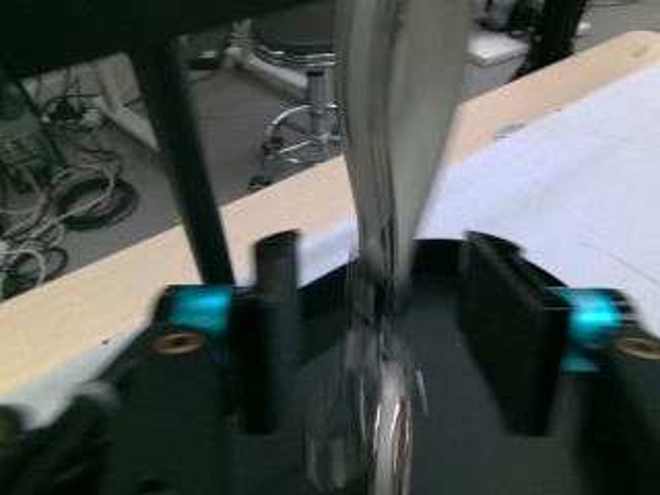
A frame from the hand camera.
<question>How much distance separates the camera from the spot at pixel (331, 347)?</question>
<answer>23.3 cm</answer>
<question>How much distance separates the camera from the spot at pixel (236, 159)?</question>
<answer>149.1 cm</answer>
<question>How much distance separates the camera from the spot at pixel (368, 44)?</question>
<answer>8.0 cm</answer>
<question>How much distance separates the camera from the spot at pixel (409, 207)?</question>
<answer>9.4 cm</answer>
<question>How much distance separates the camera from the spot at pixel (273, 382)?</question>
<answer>7.8 cm</answer>
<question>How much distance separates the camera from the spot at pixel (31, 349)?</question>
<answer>25.7 cm</answer>
